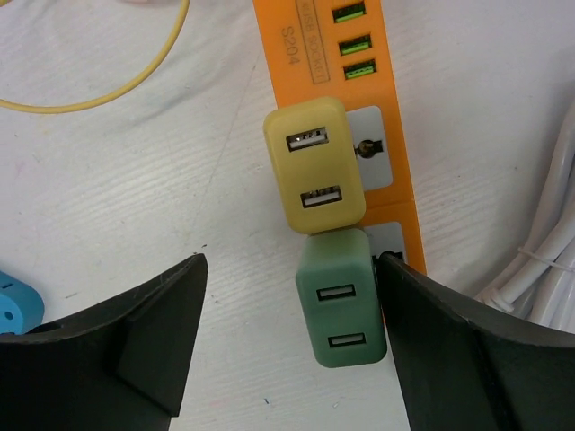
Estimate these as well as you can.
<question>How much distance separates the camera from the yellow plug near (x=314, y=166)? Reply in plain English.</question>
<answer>It's about 10.0 centimeters away.</answer>
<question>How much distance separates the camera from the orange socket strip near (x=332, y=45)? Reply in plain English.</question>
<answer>It's about 12.4 centimeters away.</answer>
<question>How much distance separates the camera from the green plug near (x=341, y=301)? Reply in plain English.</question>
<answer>It's about 11.0 centimeters away.</answer>
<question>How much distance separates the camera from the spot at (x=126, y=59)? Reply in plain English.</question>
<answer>It's about 18.3 centimeters away.</answer>
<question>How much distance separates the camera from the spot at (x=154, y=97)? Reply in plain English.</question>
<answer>It's about 18.6 centimeters away.</answer>
